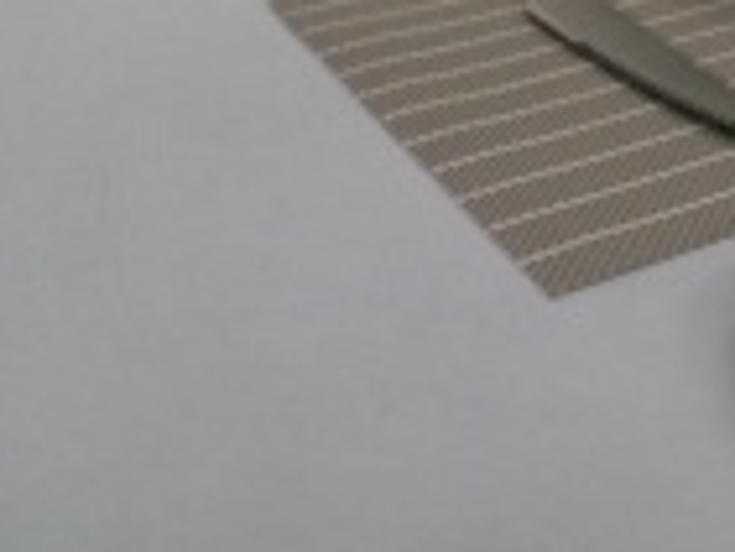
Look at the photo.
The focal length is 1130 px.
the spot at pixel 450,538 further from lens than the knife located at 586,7 No.
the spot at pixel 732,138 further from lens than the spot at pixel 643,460 Yes.
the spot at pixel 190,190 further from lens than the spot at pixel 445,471 Yes.
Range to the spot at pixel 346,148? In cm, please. 26.6 centimetres.
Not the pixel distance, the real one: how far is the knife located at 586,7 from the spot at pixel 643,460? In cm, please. 16.6 centimetres.
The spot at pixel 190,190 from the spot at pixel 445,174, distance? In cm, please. 5.8 centimetres.
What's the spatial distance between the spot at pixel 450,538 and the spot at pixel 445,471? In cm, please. 1.4 centimetres.
